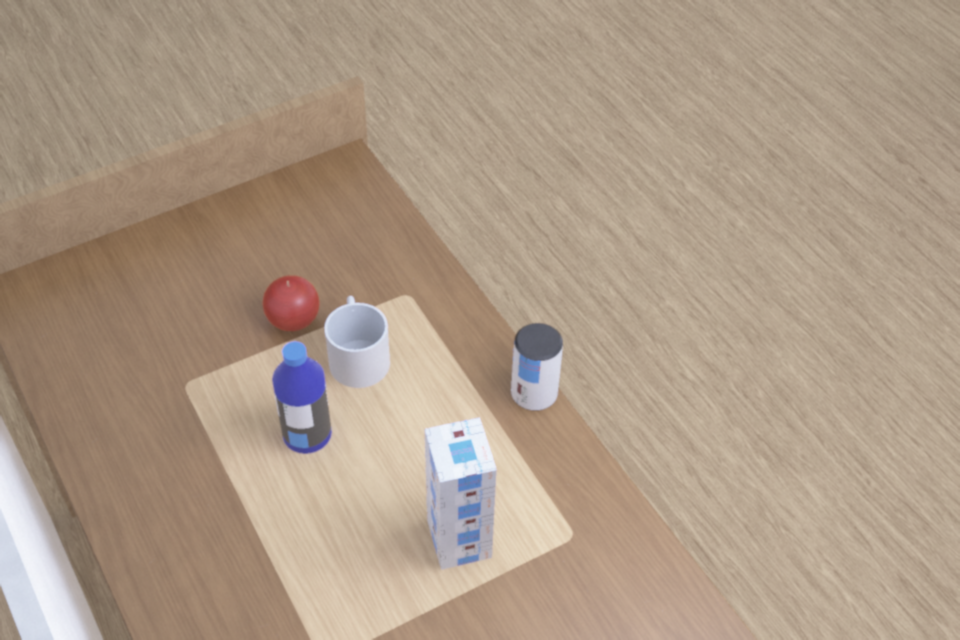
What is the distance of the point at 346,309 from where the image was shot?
174.7 centimetres

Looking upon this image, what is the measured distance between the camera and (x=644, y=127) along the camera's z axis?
3141 mm

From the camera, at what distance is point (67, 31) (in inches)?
131.94

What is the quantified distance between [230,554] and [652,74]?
2.10 m

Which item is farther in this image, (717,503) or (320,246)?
(717,503)

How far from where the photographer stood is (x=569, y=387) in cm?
260.9

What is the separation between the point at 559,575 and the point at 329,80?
198.5 centimetres

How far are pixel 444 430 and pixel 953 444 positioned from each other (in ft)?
4.87

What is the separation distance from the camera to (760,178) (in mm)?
3028

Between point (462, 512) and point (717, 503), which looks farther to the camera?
point (717, 503)

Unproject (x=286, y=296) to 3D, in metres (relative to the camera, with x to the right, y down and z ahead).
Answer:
(-0.278, -0.034, 1.766)

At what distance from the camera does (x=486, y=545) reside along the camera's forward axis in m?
1.55

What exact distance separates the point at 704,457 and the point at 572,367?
1.127 ft

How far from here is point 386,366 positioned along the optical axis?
69.34 inches

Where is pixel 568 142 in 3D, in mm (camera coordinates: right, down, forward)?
(223, -447, 3100)

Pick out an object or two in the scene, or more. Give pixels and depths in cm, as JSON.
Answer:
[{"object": "box", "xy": [460, 492], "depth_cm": 144.1}, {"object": "mug", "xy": [356, 335], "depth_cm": 179.7}]

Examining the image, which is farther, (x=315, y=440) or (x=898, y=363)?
(x=898, y=363)

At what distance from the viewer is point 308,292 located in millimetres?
1781
